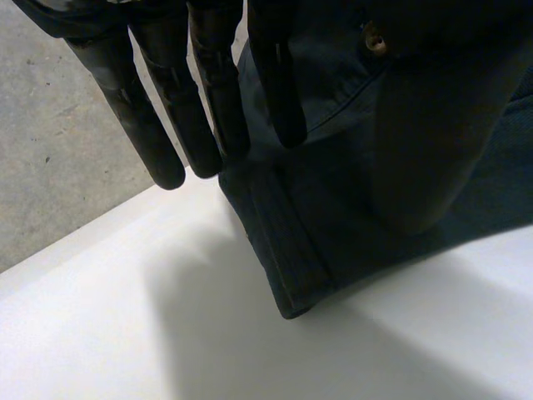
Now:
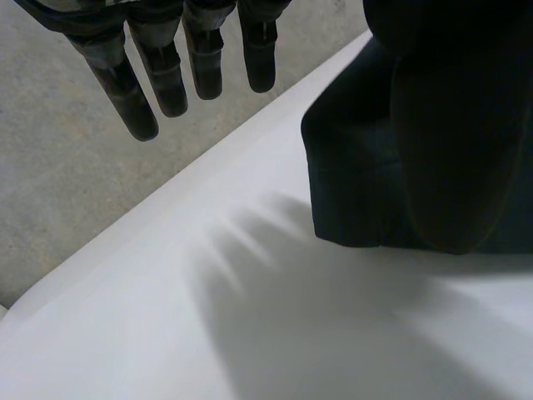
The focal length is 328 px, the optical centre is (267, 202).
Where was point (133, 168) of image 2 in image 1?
[15, 220]
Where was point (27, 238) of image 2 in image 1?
out of view
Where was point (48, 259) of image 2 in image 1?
out of view
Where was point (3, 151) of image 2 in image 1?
out of view
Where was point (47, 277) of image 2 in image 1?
out of view
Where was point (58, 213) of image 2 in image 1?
out of view
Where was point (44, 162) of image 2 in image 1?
out of view
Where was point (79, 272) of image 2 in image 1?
out of view
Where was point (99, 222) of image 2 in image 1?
out of view
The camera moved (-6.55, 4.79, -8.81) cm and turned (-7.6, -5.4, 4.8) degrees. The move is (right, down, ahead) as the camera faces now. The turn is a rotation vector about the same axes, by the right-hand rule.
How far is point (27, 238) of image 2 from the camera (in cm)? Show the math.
Same point in image 1: out of view, so can't triangulate
Depth by eye: about 50.1 cm
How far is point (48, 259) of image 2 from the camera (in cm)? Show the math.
Same point in image 1: out of view, so can't triangulate
Depth by eye: about 51.9 cm
